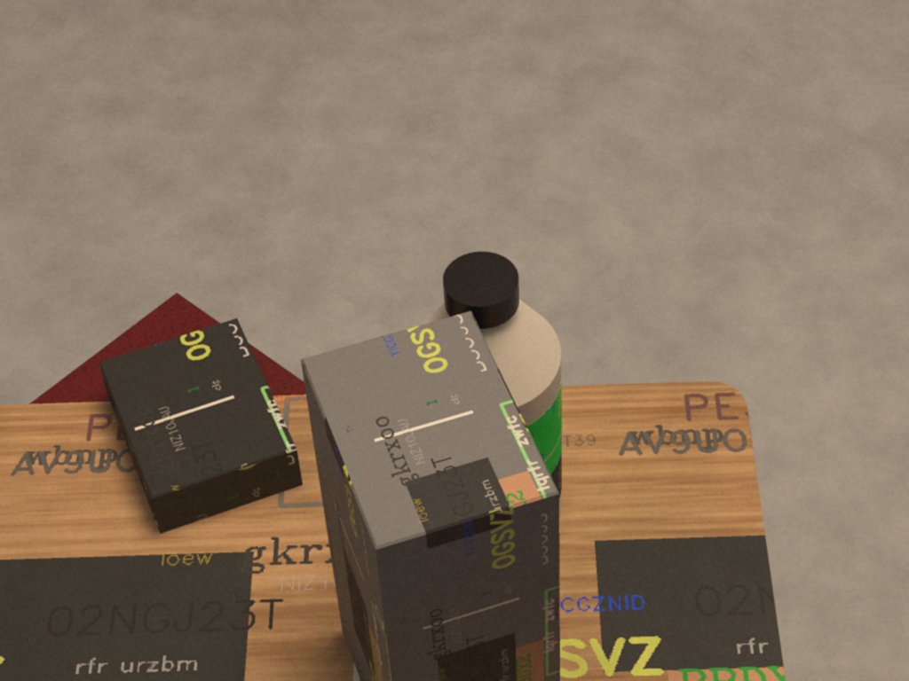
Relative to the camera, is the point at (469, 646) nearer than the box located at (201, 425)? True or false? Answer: true
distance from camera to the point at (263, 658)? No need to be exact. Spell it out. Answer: thirty-three inches
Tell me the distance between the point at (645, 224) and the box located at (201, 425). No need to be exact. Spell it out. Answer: forty-six inches
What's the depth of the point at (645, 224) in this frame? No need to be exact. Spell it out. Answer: seventy-nine inches
